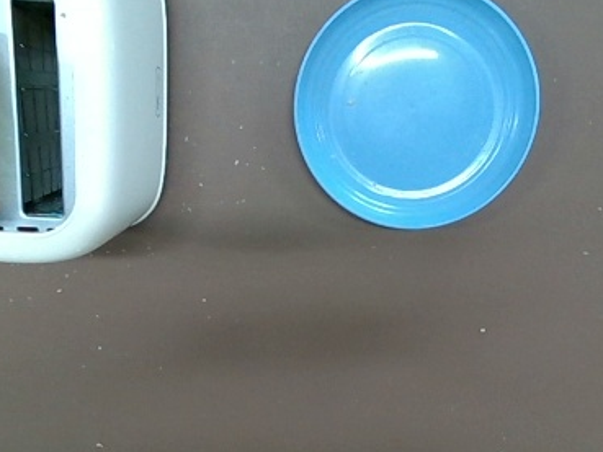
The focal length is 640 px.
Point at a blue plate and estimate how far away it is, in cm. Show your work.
Position in the image: (419, 90)
Edge pixels: (294, 103), (538, 103)
Size in pixels = 538 - 294 = 244 px
Real size: about 19.6 cm
Depth = focal length * real size / size in pixels = 640 * 19.6 / 244 = 51.4 cm
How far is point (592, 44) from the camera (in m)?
0.522
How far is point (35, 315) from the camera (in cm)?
57.3
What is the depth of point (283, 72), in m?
0.524
